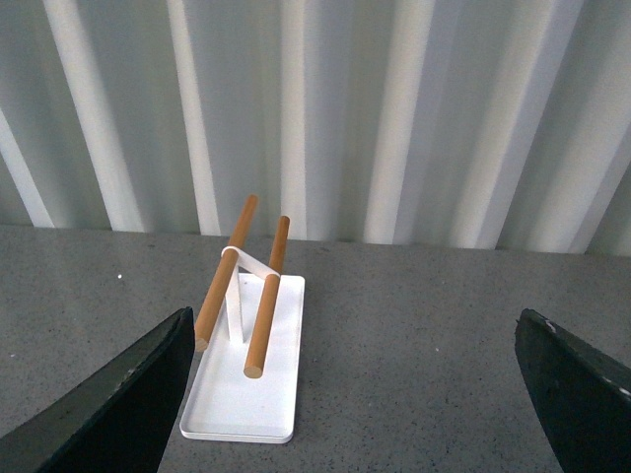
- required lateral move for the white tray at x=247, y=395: left
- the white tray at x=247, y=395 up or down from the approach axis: down
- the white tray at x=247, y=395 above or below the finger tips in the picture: below
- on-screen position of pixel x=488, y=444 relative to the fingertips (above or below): below
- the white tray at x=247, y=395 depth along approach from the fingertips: 7.8 in
